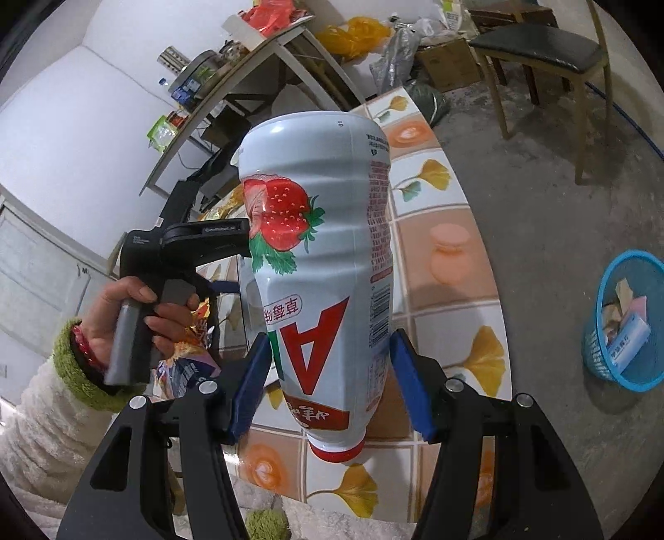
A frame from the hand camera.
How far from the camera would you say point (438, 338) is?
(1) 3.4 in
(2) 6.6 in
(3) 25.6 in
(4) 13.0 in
(2) 6.6 in
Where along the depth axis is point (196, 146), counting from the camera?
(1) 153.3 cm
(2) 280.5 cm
(1) 153.3 cm
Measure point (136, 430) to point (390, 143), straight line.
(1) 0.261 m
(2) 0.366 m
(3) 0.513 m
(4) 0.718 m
(2) 0.366 m
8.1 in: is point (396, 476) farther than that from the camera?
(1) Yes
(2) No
(2) No
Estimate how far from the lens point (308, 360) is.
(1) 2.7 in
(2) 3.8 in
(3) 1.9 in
(2) 3.8 in
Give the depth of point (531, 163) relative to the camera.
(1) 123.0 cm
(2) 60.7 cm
(2) 60.7 cm
